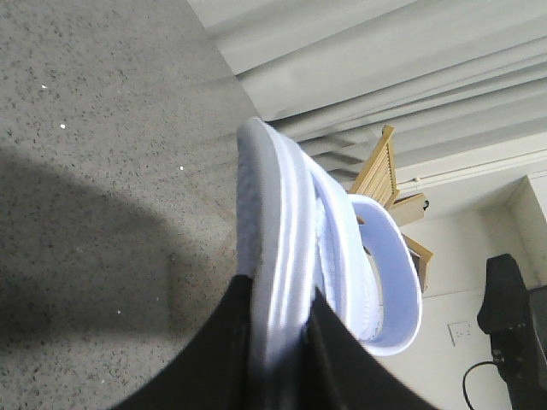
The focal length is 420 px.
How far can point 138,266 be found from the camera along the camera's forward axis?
1.120ft

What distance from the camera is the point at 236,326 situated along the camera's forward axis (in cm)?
8.5

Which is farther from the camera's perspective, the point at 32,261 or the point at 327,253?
the point at 32,261

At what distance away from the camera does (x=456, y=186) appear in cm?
147.3

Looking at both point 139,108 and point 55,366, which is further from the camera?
point 139,108

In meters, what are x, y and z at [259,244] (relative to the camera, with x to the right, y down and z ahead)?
(-0.004, 0.015, 0.109)

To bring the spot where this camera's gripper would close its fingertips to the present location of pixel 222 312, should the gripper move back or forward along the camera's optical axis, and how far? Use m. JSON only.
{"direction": "back", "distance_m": 0.026}

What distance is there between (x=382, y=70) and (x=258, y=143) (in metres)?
0.771

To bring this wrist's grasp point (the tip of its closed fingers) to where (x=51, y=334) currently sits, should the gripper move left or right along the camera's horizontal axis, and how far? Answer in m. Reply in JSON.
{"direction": "left", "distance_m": 0.126}

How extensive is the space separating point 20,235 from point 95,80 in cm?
15.5

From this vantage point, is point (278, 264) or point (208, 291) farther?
point (208, 291)

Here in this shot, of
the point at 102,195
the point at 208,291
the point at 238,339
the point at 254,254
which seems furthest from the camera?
the point at 208,291

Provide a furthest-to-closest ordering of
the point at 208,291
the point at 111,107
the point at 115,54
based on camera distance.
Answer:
the point at 208,291 → the point at 115,54 → the point at 111,107

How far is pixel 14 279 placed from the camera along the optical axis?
227 millimetres

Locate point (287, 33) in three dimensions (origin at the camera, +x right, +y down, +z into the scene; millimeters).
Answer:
(23, -259, 710)

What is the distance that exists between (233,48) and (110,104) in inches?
16.27

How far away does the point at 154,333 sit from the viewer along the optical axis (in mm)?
340

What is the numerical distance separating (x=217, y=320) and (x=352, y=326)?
80 mm

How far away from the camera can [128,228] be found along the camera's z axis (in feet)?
1.117

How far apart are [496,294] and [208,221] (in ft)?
1.011

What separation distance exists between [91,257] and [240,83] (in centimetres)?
60.5

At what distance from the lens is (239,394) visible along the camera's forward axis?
0.075m

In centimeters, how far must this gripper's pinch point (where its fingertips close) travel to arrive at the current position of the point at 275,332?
2.4

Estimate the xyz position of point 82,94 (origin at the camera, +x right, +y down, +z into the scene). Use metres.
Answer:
(-0.146, -0.071, 0.323)

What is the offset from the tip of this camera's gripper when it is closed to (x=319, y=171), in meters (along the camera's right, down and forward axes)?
(0.018, -0.039, 0.046)

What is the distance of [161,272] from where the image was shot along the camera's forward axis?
37.5 centimetres

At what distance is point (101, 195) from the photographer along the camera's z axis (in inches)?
12.44
